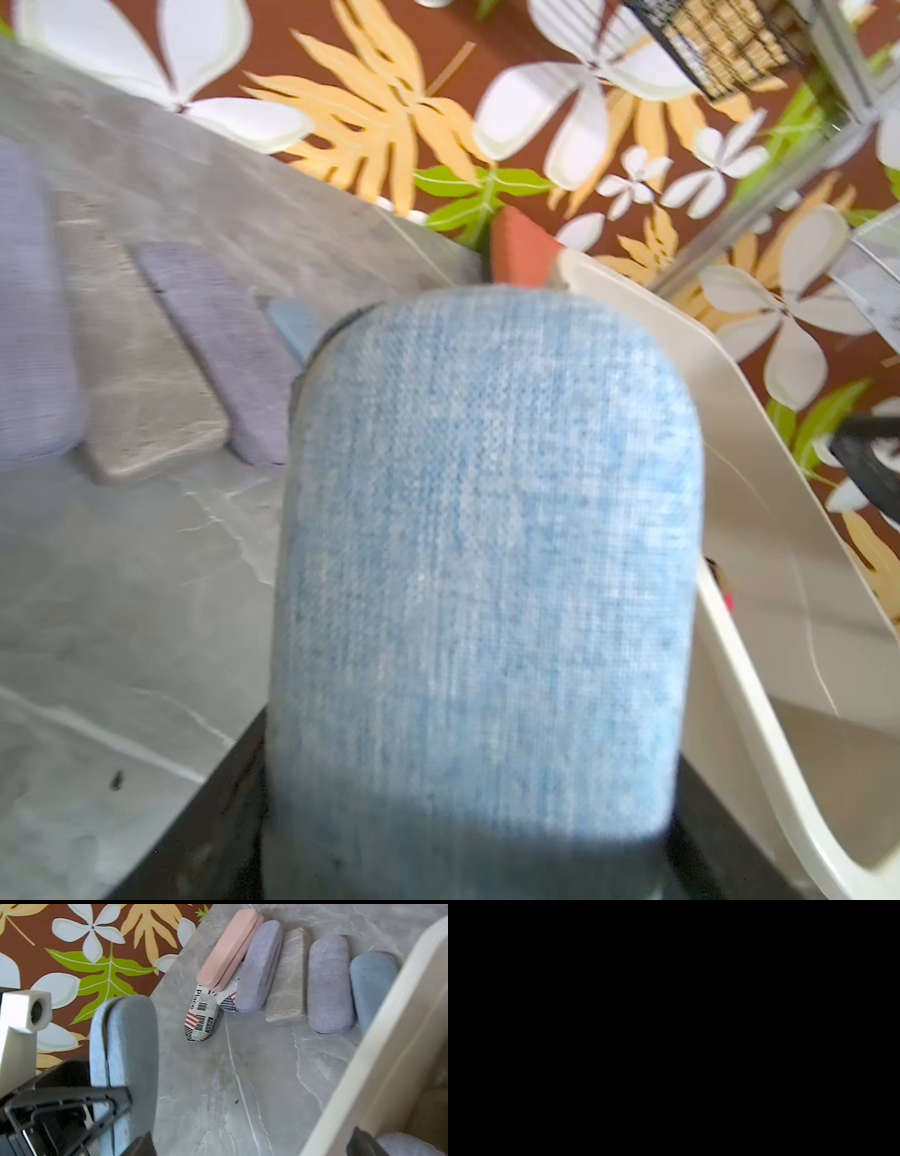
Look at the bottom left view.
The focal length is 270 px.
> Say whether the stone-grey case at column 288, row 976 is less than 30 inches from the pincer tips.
yep
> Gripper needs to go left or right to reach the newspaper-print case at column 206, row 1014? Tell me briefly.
Confirmed: left.
